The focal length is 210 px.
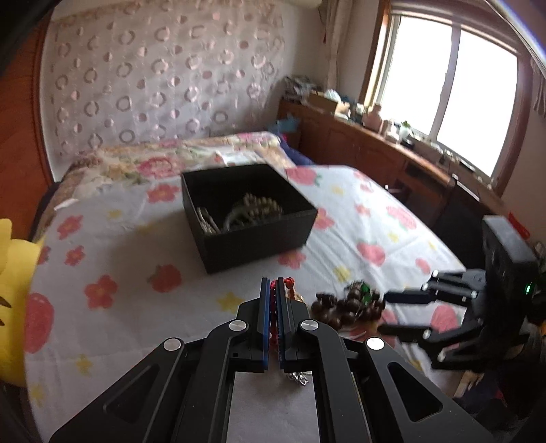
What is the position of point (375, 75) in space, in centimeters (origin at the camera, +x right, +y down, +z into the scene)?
(97.9, -149.2, 141.0)

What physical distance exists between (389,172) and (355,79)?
1.142m

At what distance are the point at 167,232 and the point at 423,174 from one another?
4.621 feet

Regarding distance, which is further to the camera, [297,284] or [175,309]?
[297,284]

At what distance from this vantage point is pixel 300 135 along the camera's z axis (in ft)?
6.079

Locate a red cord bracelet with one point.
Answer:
(273, 307)

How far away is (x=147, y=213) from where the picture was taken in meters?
0.258

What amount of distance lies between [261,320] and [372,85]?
222.2 centimetres

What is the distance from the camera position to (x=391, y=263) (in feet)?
0.866

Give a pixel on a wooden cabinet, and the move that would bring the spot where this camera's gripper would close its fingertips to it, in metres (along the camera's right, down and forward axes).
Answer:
[375,147], offset (0.727, -0.633, 1.136)

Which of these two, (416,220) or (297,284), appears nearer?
(297,284)

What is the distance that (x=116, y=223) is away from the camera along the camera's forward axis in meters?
0.231

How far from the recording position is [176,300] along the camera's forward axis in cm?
17.7

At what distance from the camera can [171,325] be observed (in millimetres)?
157

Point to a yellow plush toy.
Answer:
(14, 259)

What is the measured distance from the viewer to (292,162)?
114.3cm

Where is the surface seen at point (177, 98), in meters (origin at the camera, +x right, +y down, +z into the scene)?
(-0.858, -1.203, 1.467)

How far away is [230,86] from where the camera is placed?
162.5 centimetres

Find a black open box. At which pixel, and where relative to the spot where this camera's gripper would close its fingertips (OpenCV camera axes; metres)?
(246, 211), offset (-0.033, -0.060, 0.134)

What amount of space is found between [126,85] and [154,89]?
28.0cm

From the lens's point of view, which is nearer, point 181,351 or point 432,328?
point 181,351
